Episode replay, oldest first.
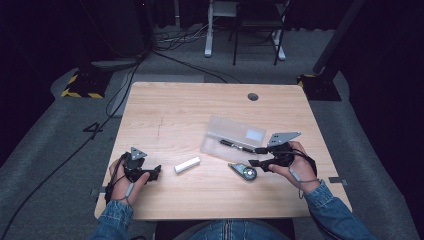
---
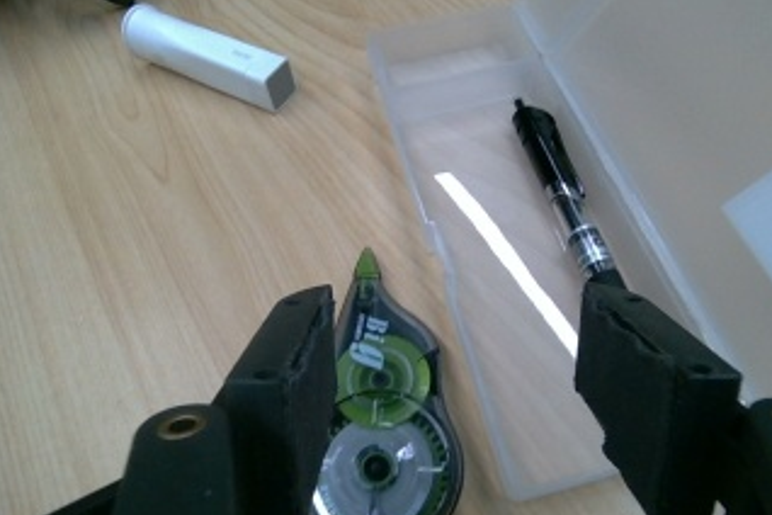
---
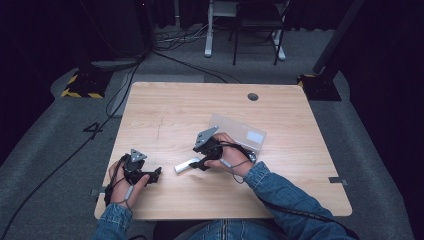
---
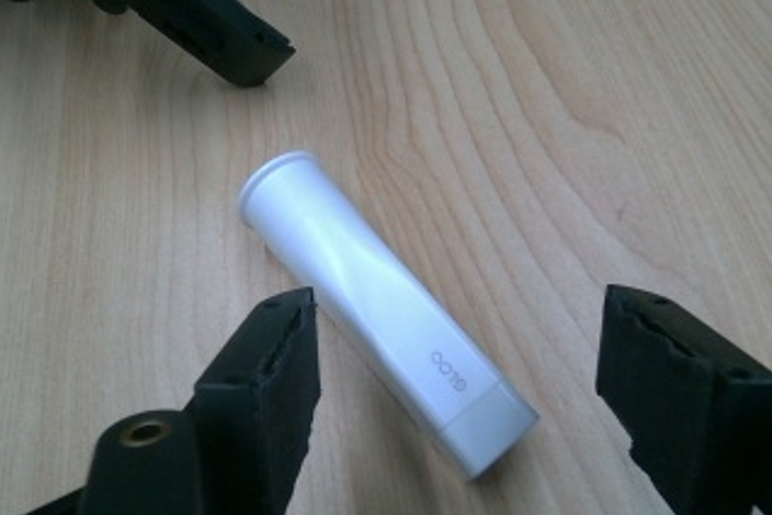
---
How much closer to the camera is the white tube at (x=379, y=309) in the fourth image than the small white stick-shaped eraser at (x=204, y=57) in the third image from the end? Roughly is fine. 12 centimetres.
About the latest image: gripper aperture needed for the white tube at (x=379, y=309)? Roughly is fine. 2 centimetres.
